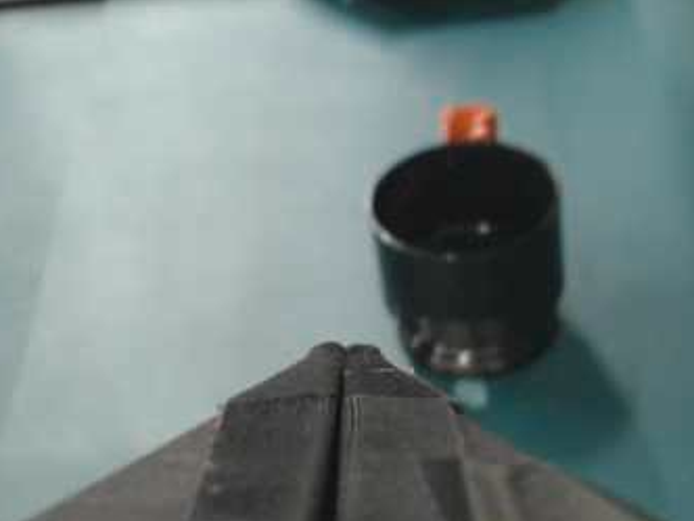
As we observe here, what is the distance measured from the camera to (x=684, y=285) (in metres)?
0.525

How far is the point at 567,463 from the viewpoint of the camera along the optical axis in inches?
18.11

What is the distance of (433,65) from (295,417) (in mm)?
607

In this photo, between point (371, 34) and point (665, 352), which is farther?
point (371, 34)

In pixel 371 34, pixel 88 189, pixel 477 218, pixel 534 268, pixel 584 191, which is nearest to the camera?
pixel 534 268

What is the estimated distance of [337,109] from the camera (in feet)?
2.195

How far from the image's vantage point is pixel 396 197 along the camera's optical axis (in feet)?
1.674

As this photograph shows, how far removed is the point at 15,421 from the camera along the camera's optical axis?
1.718 ft

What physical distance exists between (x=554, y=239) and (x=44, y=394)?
0.707 feet

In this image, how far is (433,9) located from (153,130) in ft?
0.566

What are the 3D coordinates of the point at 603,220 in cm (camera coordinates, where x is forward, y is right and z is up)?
(56.7, 11.0, 1.7)

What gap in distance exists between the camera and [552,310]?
19.56 inches

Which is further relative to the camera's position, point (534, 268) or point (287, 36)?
point (287, 36)

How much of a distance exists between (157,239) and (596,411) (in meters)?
0.228

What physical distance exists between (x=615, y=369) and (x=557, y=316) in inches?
1.24

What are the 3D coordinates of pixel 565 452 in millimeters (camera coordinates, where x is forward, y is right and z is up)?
(464, 78, -69)

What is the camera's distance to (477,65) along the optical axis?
68.3 centimetres

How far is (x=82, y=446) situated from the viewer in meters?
0.506

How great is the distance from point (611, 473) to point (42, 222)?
1.016ft

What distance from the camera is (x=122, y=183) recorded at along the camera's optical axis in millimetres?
647

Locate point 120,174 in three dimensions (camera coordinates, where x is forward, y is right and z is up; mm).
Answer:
(653, -111, 42)

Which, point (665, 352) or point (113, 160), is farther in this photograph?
point (113, 160)

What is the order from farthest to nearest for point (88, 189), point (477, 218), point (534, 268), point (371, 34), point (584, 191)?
point (371, 34)
point (88, 189)
point (584, 191)
point (477, 218)
point (534, 268)
